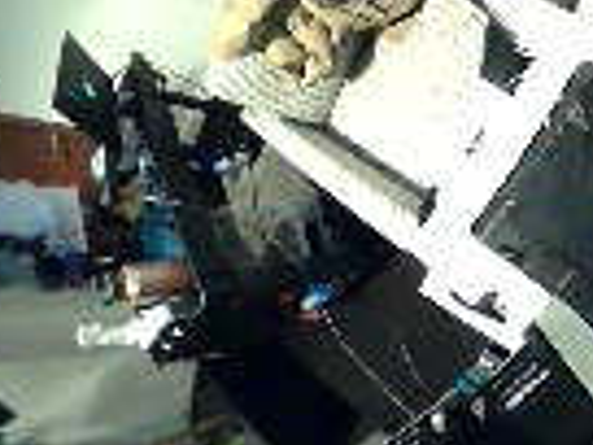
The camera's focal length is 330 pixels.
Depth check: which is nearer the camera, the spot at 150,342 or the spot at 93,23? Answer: The spot at 150,342 is nearer the lens.
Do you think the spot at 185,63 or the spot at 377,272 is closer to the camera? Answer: The spot at 377,272, by the look of it.
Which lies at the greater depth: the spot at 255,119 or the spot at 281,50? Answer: The spot at 255,119.
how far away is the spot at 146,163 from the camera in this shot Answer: Close to 858 mm.
